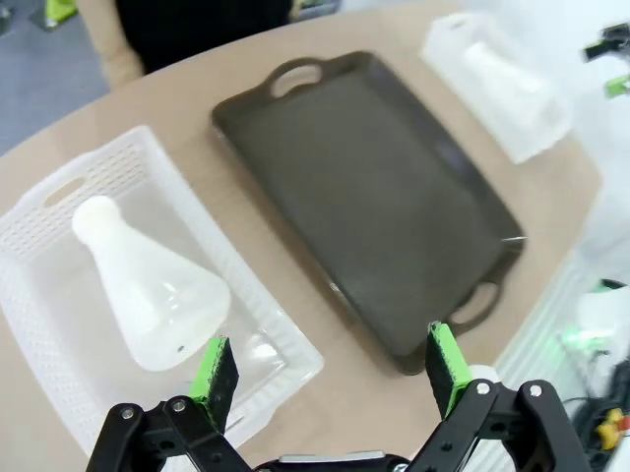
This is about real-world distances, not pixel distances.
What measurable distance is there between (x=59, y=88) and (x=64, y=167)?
1416mm

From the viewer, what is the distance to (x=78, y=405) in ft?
0.804

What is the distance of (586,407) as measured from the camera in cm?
64.1

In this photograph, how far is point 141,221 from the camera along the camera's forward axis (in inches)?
13.90

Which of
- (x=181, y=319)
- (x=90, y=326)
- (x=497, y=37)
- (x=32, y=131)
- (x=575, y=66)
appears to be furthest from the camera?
(x=32, y=131)

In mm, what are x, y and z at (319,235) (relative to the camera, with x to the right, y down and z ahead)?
(5, -6, 401)

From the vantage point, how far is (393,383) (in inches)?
14.47

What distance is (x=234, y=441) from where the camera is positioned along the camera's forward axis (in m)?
0.251

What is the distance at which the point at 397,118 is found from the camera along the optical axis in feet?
1.620

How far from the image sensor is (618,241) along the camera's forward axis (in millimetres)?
1127

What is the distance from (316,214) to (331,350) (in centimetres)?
15.3

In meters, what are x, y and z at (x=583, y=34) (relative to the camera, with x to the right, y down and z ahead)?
(0.894, -0.687, 0.792)

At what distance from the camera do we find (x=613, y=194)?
1.046 meters

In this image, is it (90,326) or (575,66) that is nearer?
(90,326)

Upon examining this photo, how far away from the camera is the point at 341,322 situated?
37.6cm

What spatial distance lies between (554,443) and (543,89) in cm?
72.9

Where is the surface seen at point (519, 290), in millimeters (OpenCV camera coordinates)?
(298, 72, 458)

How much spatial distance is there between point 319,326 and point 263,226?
0.124m

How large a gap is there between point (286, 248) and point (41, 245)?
27.5 centimetres

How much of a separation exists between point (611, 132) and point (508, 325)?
1.065m

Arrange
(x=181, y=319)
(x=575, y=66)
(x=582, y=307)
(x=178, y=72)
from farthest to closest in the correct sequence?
(x=575, y=66), (x=582, y=307), (x=178, y=72), (x=181, y=319)

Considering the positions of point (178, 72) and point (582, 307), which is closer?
point (178, 72)

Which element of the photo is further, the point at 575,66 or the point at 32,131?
the point at 32,131
